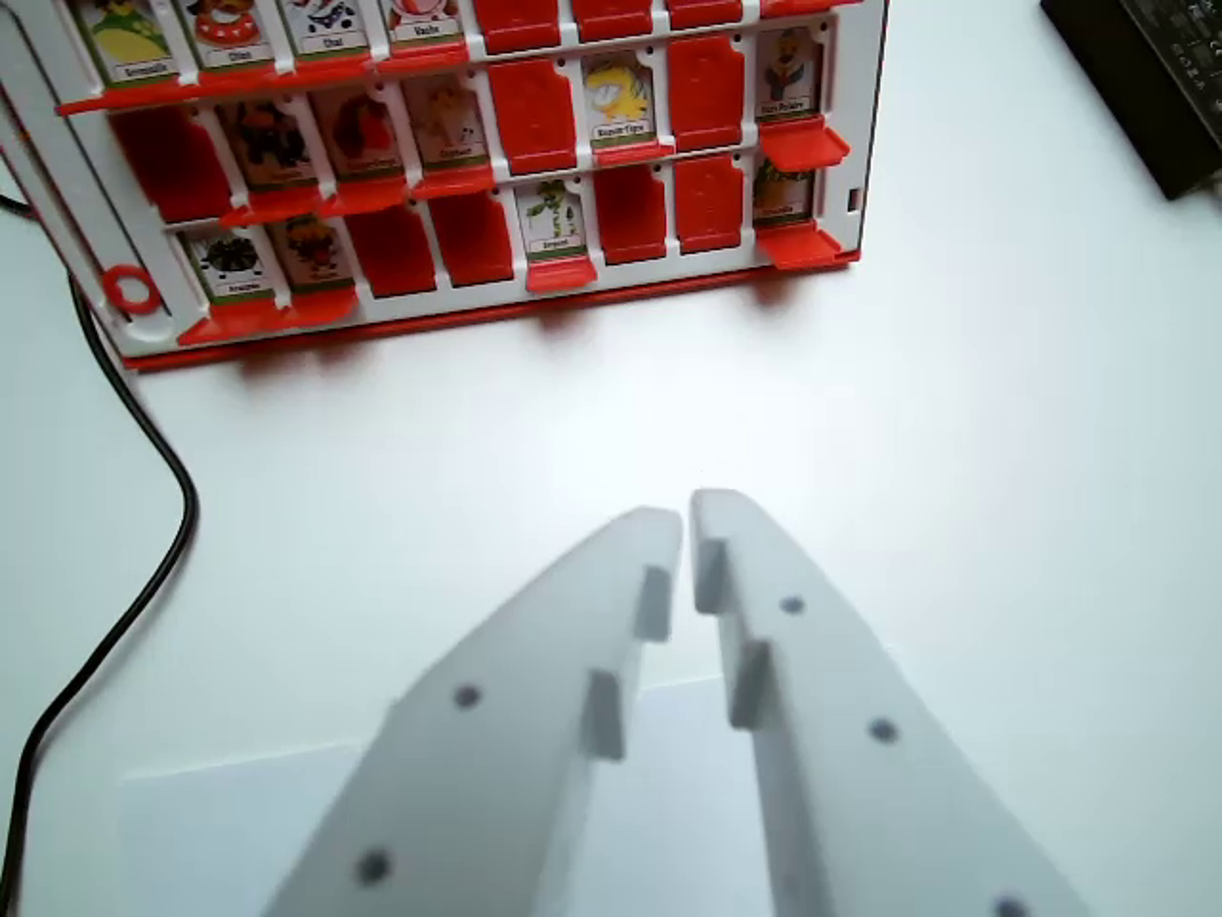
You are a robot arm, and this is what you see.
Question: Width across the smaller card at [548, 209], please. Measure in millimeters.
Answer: roughly 24 millimeters

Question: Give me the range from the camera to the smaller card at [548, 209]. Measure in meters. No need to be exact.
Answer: Estimated at 0.26 meters.

